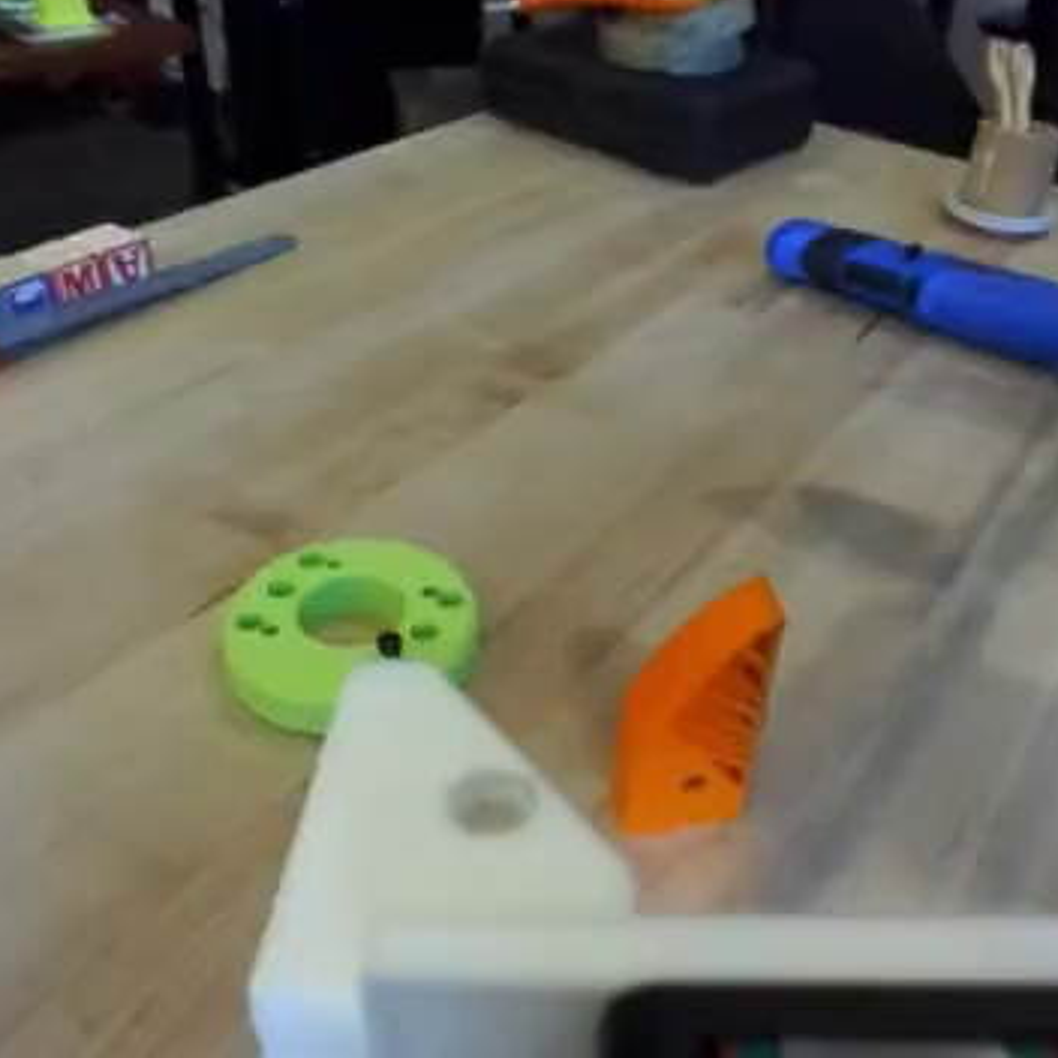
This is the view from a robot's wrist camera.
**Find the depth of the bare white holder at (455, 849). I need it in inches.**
4.1

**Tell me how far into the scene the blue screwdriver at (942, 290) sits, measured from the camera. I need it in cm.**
62.1

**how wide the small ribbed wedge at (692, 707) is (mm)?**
43

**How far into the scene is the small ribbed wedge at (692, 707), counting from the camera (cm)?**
31.6

